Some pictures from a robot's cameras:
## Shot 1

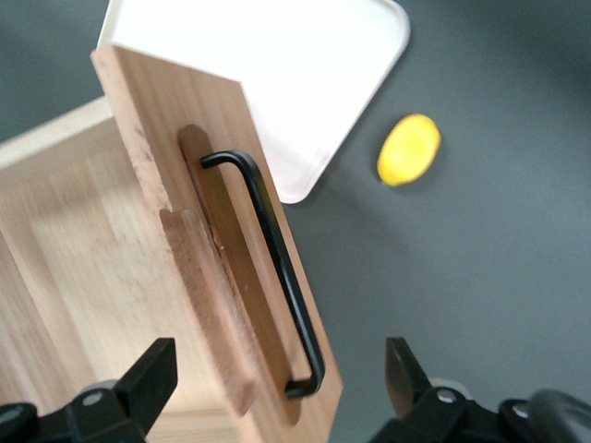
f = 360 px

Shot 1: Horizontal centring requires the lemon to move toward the left.
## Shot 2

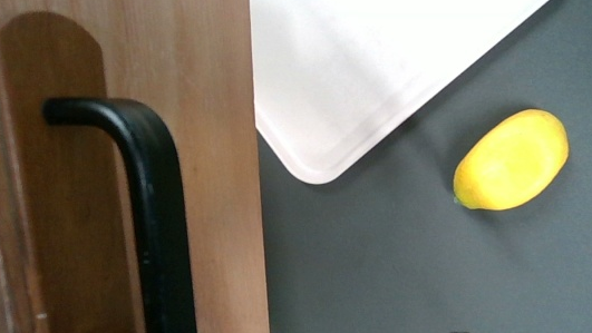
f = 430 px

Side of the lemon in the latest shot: right.
